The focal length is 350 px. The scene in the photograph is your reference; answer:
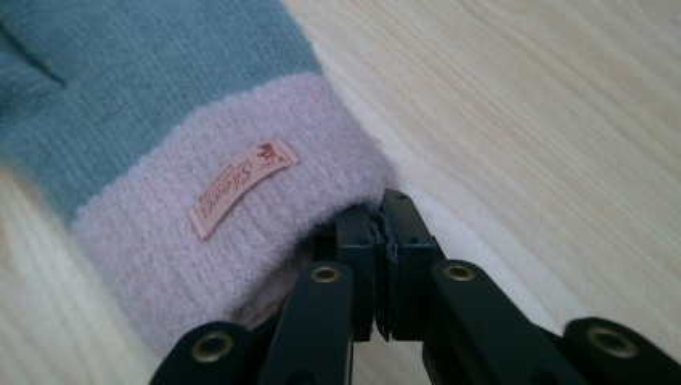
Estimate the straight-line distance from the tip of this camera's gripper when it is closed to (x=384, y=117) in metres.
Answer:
0.050

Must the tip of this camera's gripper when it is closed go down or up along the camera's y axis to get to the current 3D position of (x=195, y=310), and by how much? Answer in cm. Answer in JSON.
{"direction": "down", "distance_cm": 2.2}

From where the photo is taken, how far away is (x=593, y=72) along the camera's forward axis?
16.5 cm

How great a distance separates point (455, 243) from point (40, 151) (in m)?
0.133

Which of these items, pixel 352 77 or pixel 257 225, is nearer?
pixel 257 225

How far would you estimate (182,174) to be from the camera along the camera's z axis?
0.308ft

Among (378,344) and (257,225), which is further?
(378,344)

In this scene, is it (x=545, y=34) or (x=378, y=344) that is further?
(x=545, y=34)

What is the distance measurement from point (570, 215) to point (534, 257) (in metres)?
0.026

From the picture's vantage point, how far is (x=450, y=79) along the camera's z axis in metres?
0.154

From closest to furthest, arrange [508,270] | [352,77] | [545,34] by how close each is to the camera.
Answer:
[508,270], [352,77], [545,34]

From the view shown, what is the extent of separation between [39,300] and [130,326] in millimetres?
31

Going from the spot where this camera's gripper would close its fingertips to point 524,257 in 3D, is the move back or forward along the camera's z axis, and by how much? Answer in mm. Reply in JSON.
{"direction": "forward", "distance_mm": 19}

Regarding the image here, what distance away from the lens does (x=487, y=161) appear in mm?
143

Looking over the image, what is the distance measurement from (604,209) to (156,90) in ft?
0.565

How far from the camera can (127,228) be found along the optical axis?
0.296ft

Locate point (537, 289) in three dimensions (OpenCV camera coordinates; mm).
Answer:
(72, 36, 127)

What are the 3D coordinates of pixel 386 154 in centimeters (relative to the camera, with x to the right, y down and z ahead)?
(1.8, -1.5, 13.8)

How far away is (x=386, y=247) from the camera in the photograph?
0.081 metres

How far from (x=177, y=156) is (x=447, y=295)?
78mm

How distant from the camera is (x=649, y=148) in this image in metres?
0.154

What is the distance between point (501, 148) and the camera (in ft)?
0.478

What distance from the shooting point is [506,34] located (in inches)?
6.57

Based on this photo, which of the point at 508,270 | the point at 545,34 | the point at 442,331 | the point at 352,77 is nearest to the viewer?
the point at 442,331

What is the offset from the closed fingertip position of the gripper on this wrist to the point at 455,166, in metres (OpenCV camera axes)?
(0.038, -0.017, 0.028)

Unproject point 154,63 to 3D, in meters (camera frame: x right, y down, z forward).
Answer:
(-0.058, -0.041, 0.109)

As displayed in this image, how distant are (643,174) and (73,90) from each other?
8.53 inches
